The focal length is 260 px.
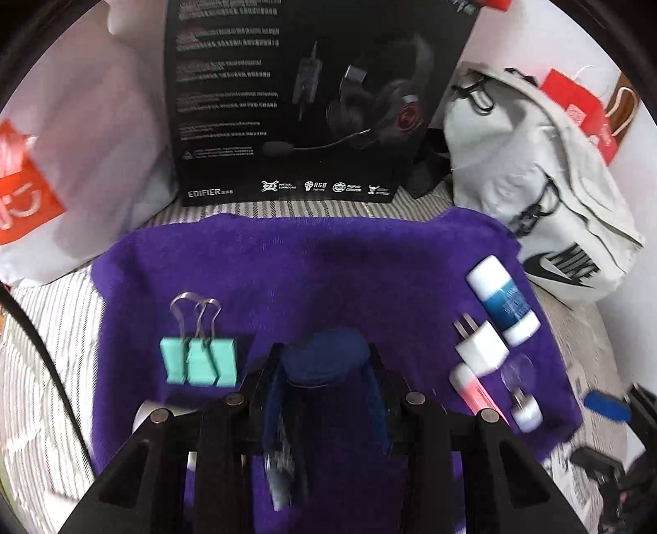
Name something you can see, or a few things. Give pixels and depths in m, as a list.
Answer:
- dark blue disc (325, 363): 0.095 m

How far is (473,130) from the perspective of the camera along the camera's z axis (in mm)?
206

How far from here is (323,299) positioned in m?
0.169

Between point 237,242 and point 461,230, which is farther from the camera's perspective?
point 461,230

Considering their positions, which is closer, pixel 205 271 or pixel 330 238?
pixel 205 271

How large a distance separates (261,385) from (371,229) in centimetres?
12.9

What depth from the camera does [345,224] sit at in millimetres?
172

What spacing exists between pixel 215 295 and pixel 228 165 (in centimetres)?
10.3

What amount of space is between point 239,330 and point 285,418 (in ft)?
0.195

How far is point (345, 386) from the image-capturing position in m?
0.137

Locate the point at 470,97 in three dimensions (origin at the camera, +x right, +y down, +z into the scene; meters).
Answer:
(0.148, -0.181, 0.193)

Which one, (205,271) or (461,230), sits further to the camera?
(461,230)

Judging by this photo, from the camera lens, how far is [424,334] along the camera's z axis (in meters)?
0.170

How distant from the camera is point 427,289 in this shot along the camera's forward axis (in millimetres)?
193

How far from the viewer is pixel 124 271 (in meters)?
0.116

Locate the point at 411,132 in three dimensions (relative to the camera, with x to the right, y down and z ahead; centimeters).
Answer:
(7.1, -11.7, 18.9)

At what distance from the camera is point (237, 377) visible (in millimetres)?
125

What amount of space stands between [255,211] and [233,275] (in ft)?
0.251
